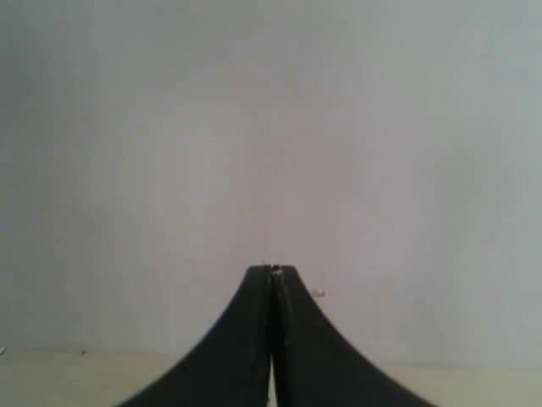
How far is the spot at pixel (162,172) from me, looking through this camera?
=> 63.3 cm
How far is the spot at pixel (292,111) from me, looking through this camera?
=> 62.0 cm
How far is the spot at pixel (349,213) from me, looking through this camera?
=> 67.1 cm
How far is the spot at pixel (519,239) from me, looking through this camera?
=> 70.1 cm
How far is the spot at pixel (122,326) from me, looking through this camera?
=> 69.0 cm
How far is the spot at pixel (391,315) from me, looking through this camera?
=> 72.2 cm
